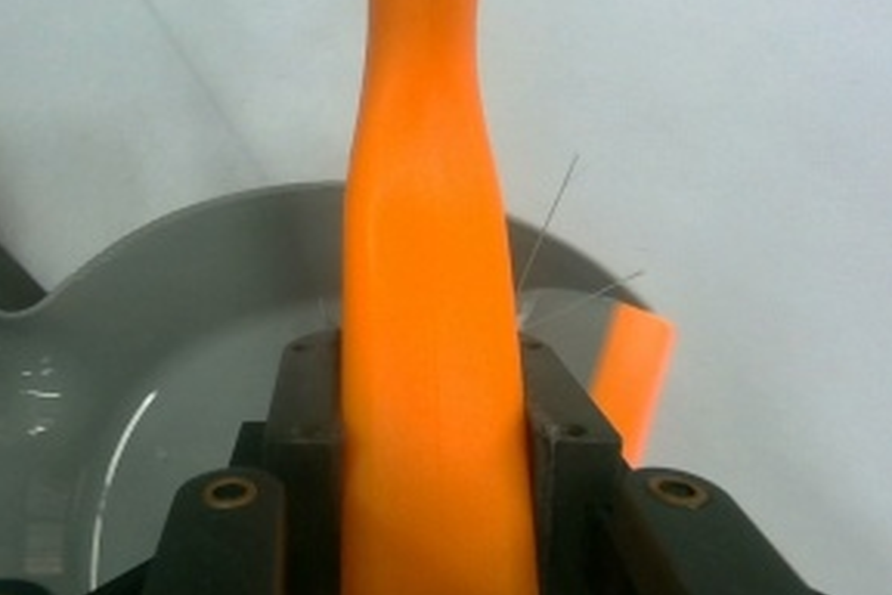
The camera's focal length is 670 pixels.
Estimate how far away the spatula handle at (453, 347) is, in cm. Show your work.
Real size ≈ 2.3 cm
Edges: (342, 347), (518, 347)
Apparent size = 518 - 342 = 176 px
Depth = focal length * real size / apparent size = 670 * 2.3 / 176 = 8.8 cm
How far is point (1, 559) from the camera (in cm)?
16.3
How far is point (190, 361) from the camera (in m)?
0.203
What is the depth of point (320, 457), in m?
0.078
